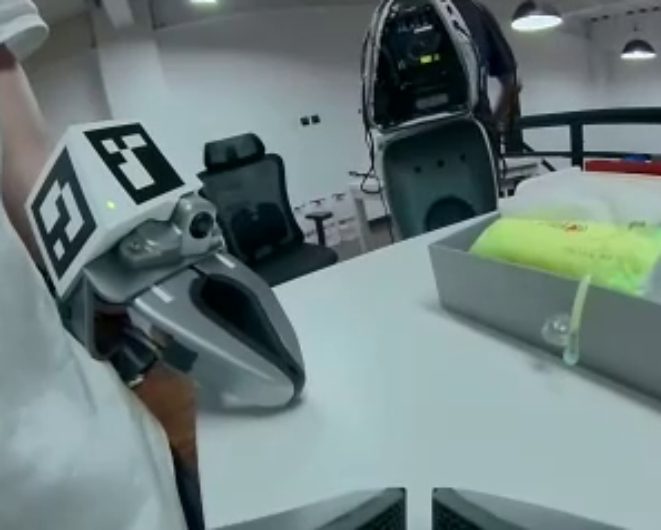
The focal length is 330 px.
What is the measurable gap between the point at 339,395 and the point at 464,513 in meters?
0.139

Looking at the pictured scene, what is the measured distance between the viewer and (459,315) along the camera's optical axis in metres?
0.253

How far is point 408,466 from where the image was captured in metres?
0.138

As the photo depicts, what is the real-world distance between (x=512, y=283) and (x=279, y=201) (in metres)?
2.005

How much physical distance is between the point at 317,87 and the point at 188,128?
152.1cm

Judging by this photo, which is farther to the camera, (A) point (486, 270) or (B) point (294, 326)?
(B) point (294, 326)

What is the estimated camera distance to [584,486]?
9.2 cm

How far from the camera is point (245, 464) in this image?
0.175m

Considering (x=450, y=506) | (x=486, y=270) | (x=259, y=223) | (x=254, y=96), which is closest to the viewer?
(x=450, y=506)

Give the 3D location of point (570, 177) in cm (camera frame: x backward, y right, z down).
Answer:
(-29.0, 24.0, -10.1)

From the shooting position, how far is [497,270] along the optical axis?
199mm

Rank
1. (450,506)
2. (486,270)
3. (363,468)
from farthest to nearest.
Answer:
(486,270) > (363,468) > (450,506)

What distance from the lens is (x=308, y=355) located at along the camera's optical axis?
0.878 feet

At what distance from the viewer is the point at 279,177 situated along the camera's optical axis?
212.8 cm

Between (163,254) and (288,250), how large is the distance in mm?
1899

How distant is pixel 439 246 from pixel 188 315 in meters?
0.180

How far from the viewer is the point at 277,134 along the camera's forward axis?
3909mm

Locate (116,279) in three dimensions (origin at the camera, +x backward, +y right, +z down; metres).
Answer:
(-0.174, -0.114, 0.005)

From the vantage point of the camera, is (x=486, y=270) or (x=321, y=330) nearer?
(x=486, y=270)

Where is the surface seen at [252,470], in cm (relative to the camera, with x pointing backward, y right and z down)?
(-16.8, -4.8, 11.1)

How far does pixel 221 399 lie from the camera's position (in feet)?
0.807

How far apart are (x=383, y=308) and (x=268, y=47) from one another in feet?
14.276
